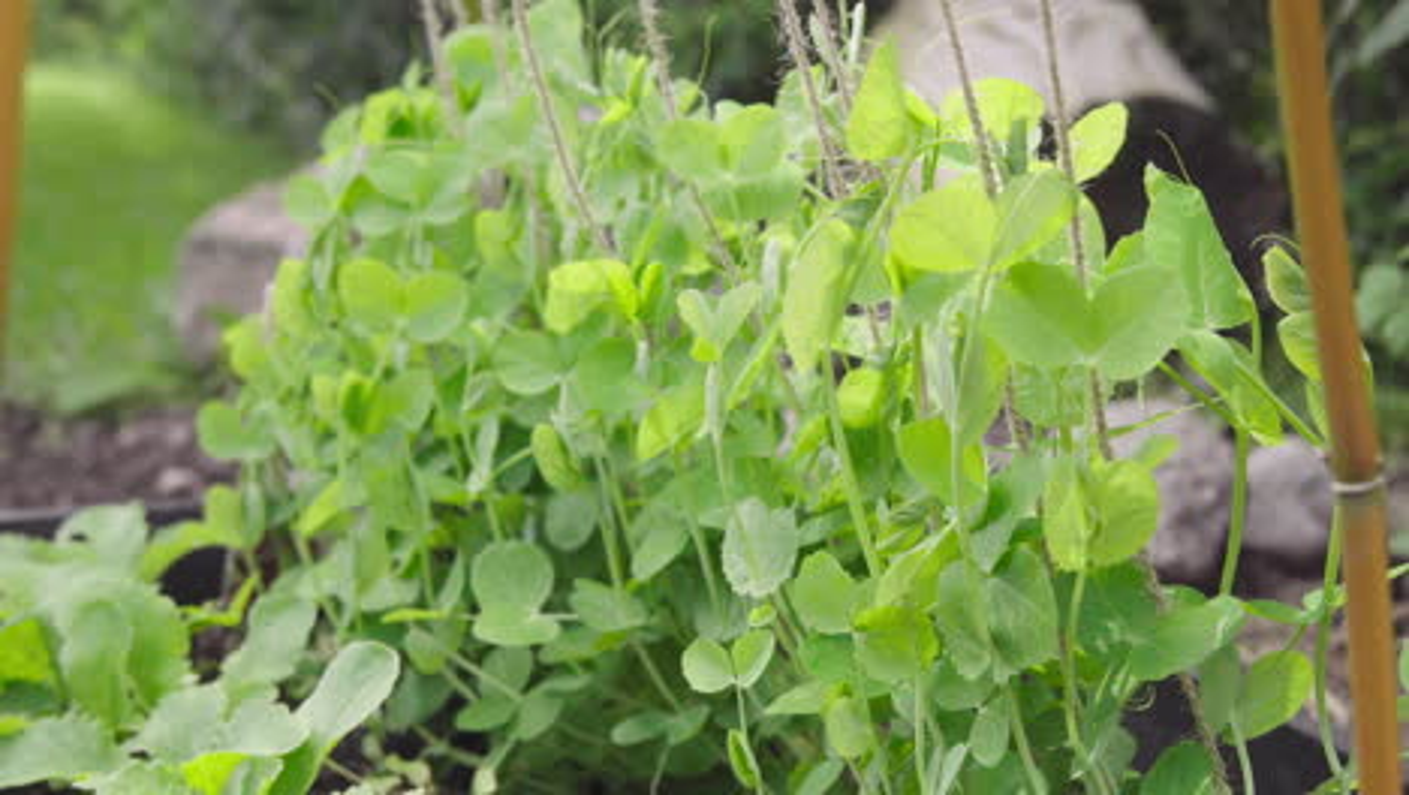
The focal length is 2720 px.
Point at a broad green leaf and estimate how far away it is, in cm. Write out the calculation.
Location: (1193, 254)
Edges: (1148, 170), (1229, 326)
Size in pixels = √((1229 - 1148)² + (326 - 170)²) = 176 px
True size ≈ 8.7 cm
Distance from the camera = focal length × true size / size in pixels = 2720 × 8.7 / 176 = 134.5 cm
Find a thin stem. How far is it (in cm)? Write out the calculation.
Location: (1326, 645)
Edges: (1335, 778), (1338, 510)
Size in pixels = √((1338 - 1335)² + (778 - 510)²) = 268 px
True size ≈ 13.3 cm
Distance from the camera = focal length × true size / size in pixels = 2720 × 13.3 / 268 = 135.0 cm
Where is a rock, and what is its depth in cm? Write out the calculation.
Location: (1184, 486)
Edges: (1160, 399), (1208, 582)
Size in pixels = √((1208 - 1160)² + (582 - 399)²) = 189 px
True size ≈ 18.4 cm
Distance from the camera = focal length × true size / size in pixels = 2720 × 18.4 / 189 = 264.8 cm
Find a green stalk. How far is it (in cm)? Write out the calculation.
Location: (850, 474)
Edges: (823, 368), (874, 576)
Size in pixels = √((874 - 823)² + (576 - 368)²) = 214 px
True size ≈ 10.4 cm
Distance from the camera = focal length × true size / size in pixels = 2720 × 10.4 / 214 = 132.2 cm
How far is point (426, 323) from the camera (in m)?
1.808
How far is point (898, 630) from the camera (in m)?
1.330
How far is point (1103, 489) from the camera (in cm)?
126.4
